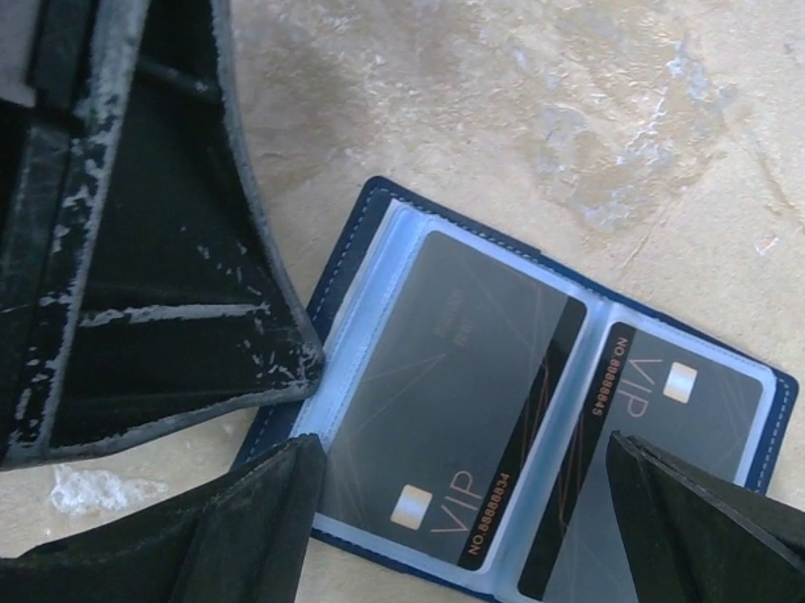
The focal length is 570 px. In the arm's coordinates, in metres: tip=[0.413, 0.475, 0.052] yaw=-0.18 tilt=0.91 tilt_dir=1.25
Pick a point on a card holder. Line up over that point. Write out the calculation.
Card holder: at (498, 360)
Where the gripper would land: (457, 419)
Error right in the picture ≈ 0.012 m
Error up in the picture ≈ 0.017 m
Picture right, in the arm's axes = (cos(yaw), sin(yaw)) = (cos(-0.18), sin(-0.18)) = (0.984, -0.179)
Picture up, in the arm's axes = (-sin(yaw), cos(yaw)) = (0.179, 0.984)
Move = error right × picture right + error up × picture up = 0.012 × (0.984, -0.179) + 0.017 × (0.179, 0.984) = (0.015, 0.015) m
New position = tip + move = (0.413, 0.475) + (0.015, 0.015) = (0.428, 0.490) m
Distance to move = √(0.015² + 0.015²) = 0.021 m
Lined up before moving (within 0.02 m)? 0.021 ≥ 0.02, so no
